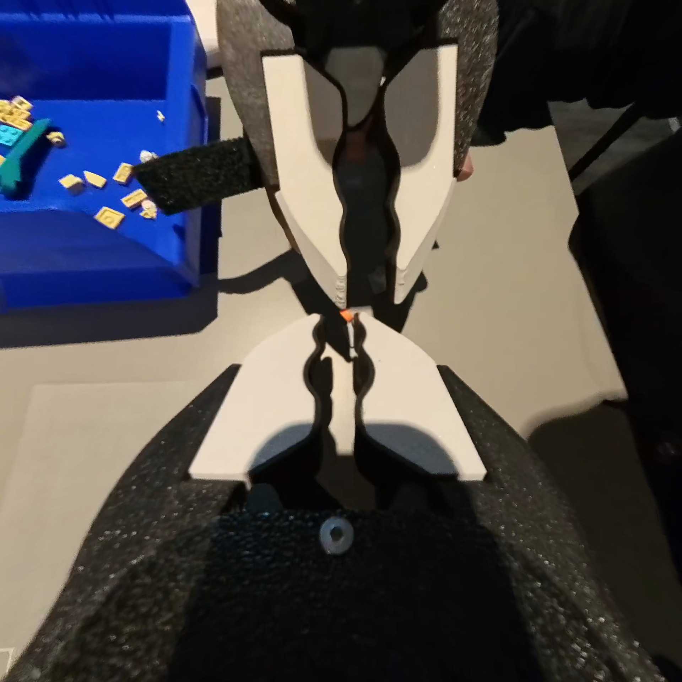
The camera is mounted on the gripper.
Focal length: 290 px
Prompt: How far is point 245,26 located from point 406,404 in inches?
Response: 5.2

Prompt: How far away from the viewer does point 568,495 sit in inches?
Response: 7.1

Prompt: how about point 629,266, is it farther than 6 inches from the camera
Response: Yes

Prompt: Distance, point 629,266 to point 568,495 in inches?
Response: 6.3

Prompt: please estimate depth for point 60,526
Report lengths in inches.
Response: 6.2

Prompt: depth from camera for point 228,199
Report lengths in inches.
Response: 8.9

